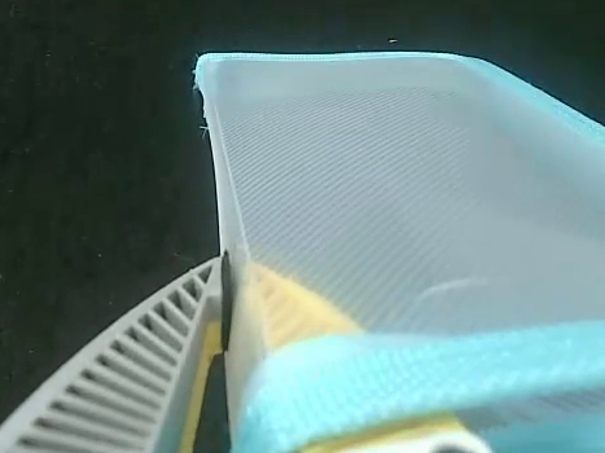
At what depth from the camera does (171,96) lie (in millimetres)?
275

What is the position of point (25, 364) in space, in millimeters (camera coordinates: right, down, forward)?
(-109, 54, 233)

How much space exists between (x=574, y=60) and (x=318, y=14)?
13.0 centimetres

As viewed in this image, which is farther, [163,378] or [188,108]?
[188,108]

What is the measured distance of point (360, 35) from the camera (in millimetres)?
292

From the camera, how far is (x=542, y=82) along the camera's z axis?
28.8 centimetres

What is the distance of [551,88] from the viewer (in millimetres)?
287

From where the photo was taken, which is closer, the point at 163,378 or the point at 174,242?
the point at 163,378

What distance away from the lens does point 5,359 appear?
0.767ft

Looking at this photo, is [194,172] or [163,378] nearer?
[163,378]

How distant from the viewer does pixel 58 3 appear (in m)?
0.288

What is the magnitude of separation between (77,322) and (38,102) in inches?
4.17

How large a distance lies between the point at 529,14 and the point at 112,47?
211 mm

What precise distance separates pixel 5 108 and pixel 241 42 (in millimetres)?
115

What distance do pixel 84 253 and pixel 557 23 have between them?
0.255 m

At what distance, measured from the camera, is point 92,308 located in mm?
242

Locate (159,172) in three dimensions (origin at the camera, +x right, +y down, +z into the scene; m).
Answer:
(-0.064, -0.024, 0.262)

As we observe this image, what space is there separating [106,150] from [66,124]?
0.077ft

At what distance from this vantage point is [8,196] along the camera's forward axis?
0.255 metres

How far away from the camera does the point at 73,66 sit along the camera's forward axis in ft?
0.909

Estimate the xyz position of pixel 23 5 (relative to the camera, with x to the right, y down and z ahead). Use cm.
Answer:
(-13.9, -11.0, 28.7)
